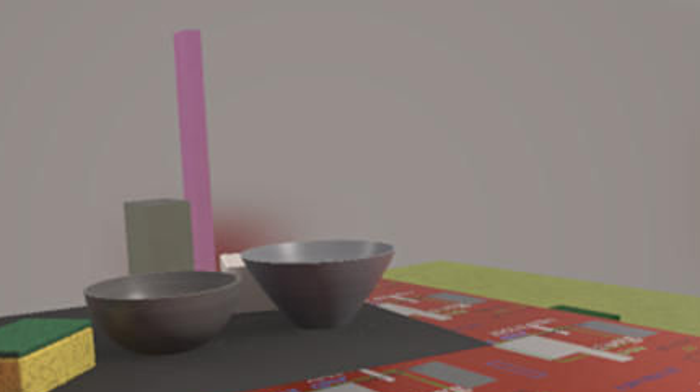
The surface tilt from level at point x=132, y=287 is 77°.
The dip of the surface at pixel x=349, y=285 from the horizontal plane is 57°.
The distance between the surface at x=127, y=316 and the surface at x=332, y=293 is 18.1 cm.
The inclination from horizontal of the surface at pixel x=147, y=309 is 78°.
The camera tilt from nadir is 86°.
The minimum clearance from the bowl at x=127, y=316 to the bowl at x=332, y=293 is 1.4 cm.
